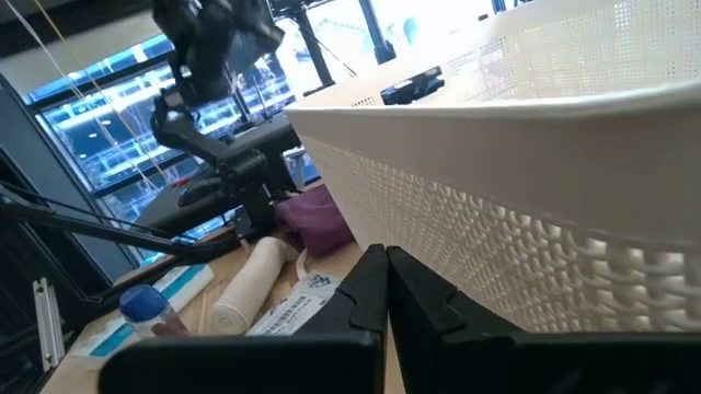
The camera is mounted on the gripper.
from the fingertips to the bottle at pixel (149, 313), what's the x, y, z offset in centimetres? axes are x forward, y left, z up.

(29.4, 24.6, -11.1)

